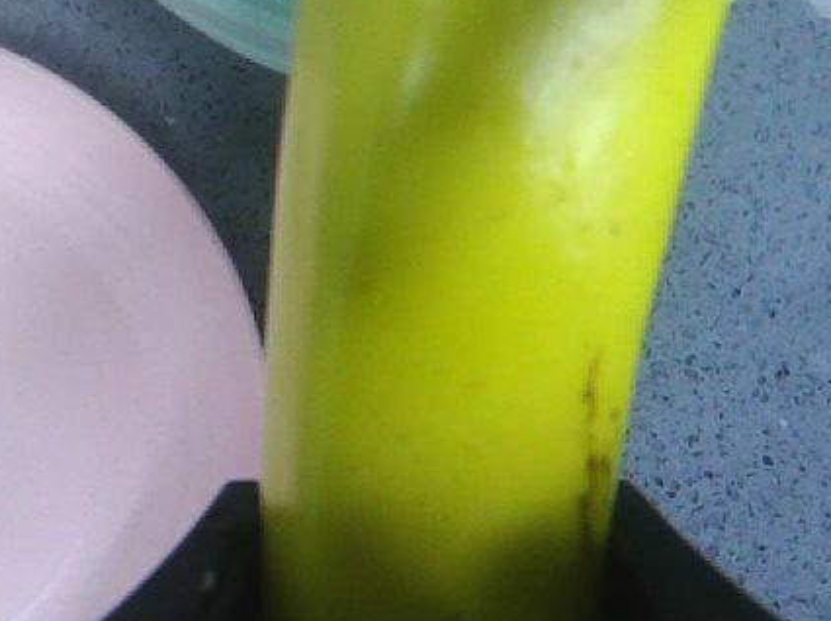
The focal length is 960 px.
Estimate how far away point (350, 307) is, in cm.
9.0
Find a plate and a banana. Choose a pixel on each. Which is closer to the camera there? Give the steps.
Plate: at (30, 362), depth ≈ 24.1 cm
Banana: at (505, 55), depth ≈ 8.4 cm
Comparison: 8.4 < 24.1
Closer to the camera: banana
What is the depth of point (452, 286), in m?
0.09
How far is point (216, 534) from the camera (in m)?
0.10
